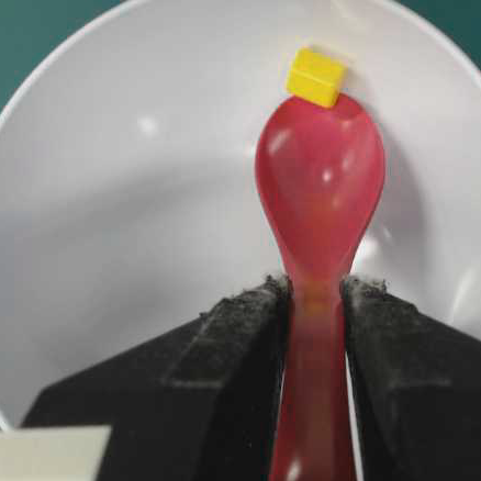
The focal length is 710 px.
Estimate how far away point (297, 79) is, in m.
0.201
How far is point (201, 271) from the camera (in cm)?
23.7
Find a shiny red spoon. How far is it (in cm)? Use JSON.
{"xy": [320, 159], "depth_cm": 19.2}
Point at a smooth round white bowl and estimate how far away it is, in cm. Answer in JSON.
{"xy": [122, 220], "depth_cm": 23.1}
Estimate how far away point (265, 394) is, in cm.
12.0
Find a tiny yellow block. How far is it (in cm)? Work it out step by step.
Position in the image: (314, 79)
Edges: (291, 68), (340, 87)
Size in the image = √((340 − 291)² + (87 − 68)²) = 53 px
True size ≈ 1.5 cm
Depth = focal length × true size / size in the image = 710 × 1.5 / 53 = 20.1 cm
